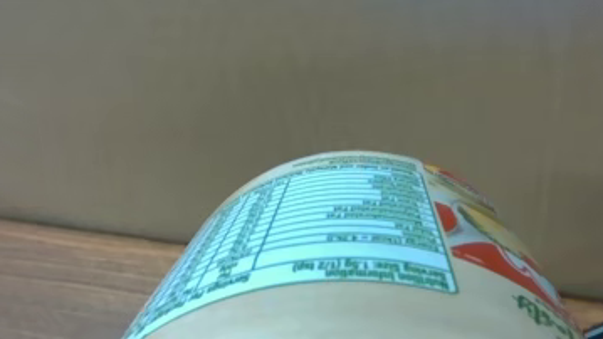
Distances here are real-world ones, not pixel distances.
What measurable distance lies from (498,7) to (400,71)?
37mm

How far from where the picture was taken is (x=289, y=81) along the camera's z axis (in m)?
0.189

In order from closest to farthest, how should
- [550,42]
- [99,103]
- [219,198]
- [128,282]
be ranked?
[550,42] < [99,103] < [219,198] < [128,282]

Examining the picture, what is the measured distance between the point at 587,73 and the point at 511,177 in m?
0.050

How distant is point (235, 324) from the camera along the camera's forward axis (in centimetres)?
6.7

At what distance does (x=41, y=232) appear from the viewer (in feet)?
1.170

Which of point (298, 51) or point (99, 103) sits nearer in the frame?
point (298, 51)

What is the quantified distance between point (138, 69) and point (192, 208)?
0.090 metres

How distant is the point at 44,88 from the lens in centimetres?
24.5

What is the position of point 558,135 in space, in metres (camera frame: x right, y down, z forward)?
(0.081, -0.011, 0.164)

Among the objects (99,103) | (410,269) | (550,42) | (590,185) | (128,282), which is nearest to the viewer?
(410,269)

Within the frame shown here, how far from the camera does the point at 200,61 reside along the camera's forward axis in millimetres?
198

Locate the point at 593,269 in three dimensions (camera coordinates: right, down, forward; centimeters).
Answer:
(11.7, 4.0, 20.6)

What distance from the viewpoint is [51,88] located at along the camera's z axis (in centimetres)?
24.3

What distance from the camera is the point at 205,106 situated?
216 mm

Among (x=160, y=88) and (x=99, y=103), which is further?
(x=99, y=103)

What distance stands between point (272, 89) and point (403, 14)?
0.196 ft

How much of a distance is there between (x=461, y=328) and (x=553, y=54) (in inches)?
4.20

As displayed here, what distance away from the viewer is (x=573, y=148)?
165 millimetres

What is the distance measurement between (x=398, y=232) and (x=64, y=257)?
0.982 ft

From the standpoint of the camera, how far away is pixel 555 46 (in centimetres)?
14.2

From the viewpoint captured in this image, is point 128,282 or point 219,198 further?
point 128,282

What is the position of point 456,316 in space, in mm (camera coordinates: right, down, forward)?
(19, 18, 66)
